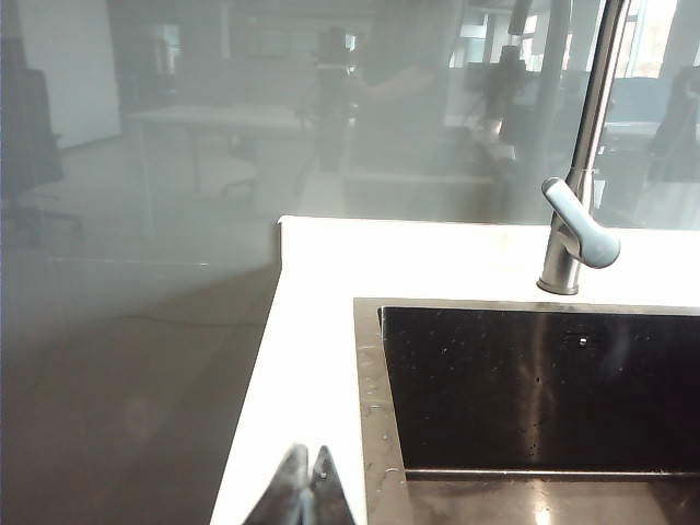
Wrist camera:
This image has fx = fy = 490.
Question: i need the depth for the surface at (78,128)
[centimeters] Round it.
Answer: I'd estimate 58 cm.

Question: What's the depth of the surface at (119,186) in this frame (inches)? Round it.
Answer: The depth is 24 in.

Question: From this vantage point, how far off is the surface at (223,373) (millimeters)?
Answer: I'd estimate 709 mm.

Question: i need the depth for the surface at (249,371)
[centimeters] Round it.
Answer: Approximately 71 cm.

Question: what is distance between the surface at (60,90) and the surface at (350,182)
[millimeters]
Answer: I'd say 344 mm.

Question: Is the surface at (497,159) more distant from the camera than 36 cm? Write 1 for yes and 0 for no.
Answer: 1

